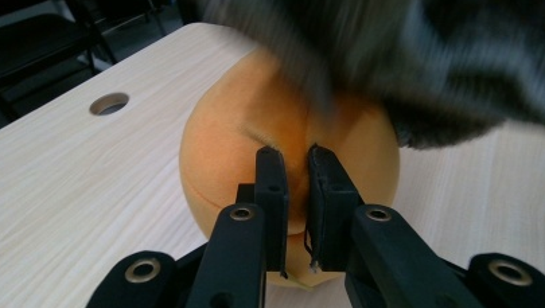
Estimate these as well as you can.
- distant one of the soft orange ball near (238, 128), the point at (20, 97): The point at (20, 97).
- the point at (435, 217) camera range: 0.23 m.
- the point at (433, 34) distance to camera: 0.08 m.
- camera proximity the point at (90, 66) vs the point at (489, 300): The point at (489, 300).
